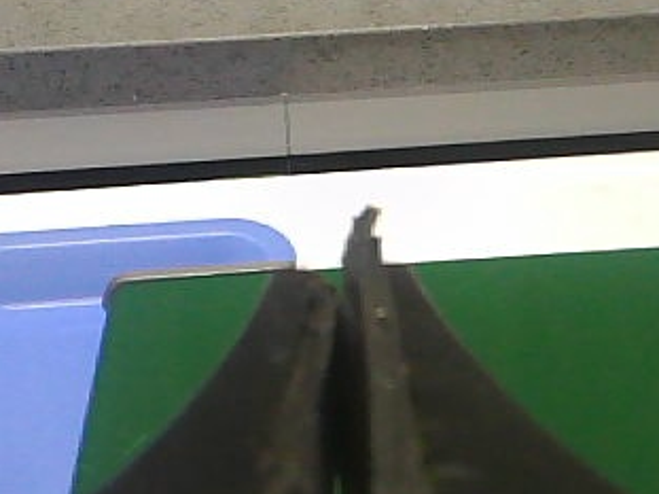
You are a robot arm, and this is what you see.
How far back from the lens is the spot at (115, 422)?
391 mm
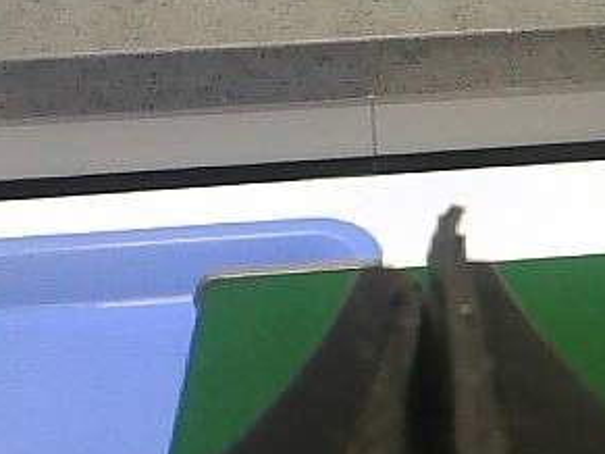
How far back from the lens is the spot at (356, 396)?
90 mm
